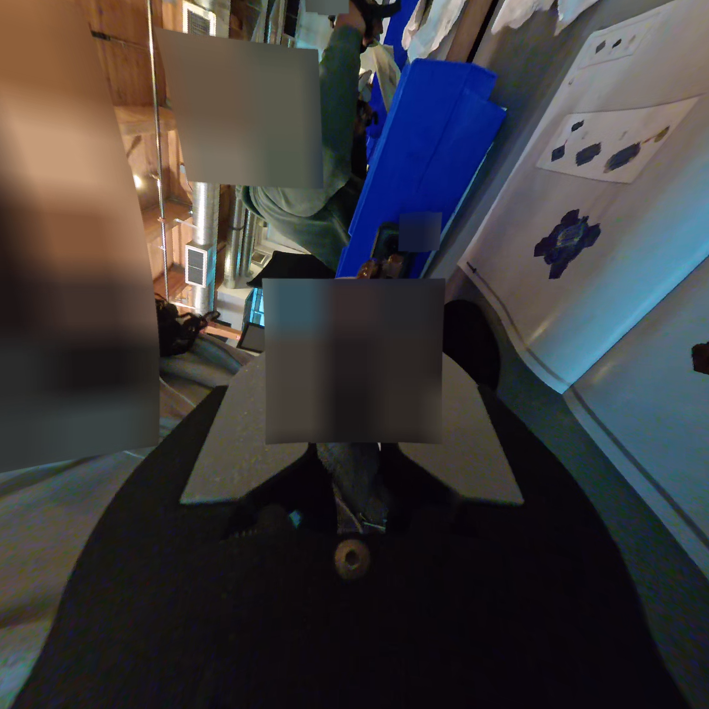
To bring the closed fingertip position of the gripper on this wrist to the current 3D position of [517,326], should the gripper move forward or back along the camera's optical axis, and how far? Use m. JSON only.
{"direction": "forward", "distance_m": 0.053}

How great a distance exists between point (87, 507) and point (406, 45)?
1583mm

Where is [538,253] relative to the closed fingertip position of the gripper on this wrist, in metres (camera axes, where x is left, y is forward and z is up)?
(-0.126, 0.058, 0.058)

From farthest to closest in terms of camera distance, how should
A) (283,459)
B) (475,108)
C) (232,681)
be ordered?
1. (475,108)
2. (283,459)
3. (232,681)

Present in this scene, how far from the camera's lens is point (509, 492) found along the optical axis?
6.3 cm

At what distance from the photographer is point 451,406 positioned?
86 millimetres

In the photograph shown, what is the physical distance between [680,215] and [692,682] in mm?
157

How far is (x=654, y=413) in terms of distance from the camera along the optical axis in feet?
0.376

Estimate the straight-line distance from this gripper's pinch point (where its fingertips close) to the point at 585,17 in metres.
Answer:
0.310

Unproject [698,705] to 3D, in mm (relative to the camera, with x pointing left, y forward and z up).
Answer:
(-100, 86, -102)

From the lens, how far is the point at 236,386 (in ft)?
0.303

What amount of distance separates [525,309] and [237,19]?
6.656 metres

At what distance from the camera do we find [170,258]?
4.958m

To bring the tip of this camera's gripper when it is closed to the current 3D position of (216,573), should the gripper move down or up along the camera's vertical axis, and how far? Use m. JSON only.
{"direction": "down", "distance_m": 0.045}

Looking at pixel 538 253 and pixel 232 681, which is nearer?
pixel 232 681

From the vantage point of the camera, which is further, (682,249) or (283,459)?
(682,249)

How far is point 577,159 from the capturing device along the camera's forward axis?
191 mm

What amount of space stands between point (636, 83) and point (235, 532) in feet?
0.917

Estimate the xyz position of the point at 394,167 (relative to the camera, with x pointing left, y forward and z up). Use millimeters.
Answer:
(-41, 310, 194)

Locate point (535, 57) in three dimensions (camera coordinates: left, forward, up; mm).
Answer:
(-169, 278, 277)

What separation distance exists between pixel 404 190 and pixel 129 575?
36.4 centimetres

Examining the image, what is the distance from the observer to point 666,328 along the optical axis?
0.119 metres

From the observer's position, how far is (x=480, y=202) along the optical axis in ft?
1.003

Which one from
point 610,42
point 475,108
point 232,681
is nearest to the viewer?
point 232,681

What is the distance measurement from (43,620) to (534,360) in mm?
321

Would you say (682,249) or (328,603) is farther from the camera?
(682,249)

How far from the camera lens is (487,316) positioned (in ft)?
0.783
